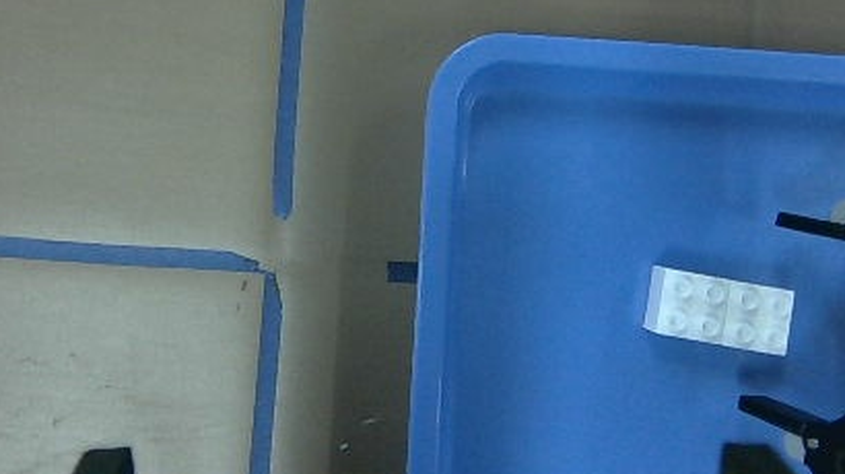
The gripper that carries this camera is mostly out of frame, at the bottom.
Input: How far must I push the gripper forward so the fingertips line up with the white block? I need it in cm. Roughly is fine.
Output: Ignoring sideways offset, the white block is ahead of the fingertips along the tool axis by 30cm.
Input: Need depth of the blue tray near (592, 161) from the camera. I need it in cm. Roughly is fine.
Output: Relative to the camera, the blue tray sits at a depth of 49cm.
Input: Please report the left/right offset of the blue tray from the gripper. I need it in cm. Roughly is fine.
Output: The left/right gap between the gripper fingers and the blue tray measures 10cm to the right.
